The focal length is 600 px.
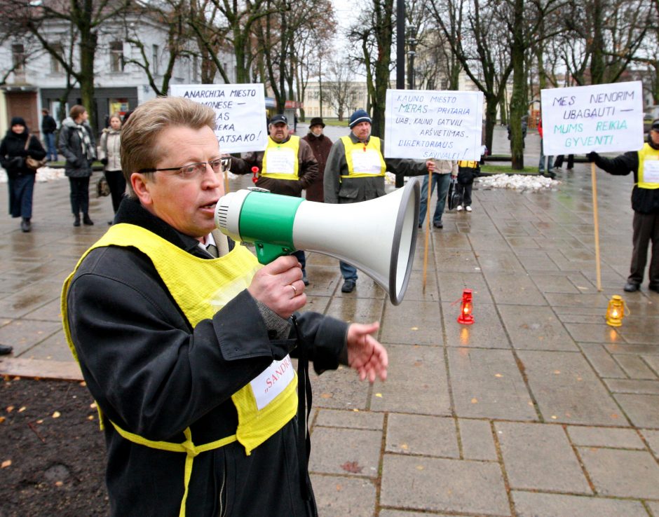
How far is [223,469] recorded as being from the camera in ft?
4.70

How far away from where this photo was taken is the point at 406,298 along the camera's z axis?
6.27m

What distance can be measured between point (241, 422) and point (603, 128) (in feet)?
20.0

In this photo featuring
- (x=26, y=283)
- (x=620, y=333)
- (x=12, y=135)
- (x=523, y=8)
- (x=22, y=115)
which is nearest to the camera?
(x=620, y=333)

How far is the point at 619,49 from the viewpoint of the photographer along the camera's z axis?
34.7 metres

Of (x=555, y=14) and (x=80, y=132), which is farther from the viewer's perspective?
(x=555, y=14)

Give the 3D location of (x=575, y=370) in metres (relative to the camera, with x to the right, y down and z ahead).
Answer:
(1.83, 0.83, 4.48)

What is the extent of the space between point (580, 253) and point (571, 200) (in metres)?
5.47

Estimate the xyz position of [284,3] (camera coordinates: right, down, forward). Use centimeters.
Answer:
(-161, -923, 2189)

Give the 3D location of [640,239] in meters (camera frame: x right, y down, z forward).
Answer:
(3.39, -0.21, 6.58)

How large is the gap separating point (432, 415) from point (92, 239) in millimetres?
6807

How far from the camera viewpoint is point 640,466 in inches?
128

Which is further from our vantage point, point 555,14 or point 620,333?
point 555,14

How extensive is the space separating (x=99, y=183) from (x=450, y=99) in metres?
5.95

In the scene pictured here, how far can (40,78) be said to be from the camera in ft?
145

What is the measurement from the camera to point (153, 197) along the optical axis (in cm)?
147

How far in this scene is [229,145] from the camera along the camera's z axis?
685cm

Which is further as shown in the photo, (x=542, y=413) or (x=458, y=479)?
(x=542, y=413)

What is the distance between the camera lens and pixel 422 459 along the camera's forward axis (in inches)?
131

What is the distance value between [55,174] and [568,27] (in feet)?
54.1

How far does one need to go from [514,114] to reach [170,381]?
63.8ft

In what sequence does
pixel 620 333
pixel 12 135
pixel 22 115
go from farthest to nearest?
pixel 22 115
pixel 12 135
pixel 620 333

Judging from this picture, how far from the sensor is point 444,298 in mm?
6320
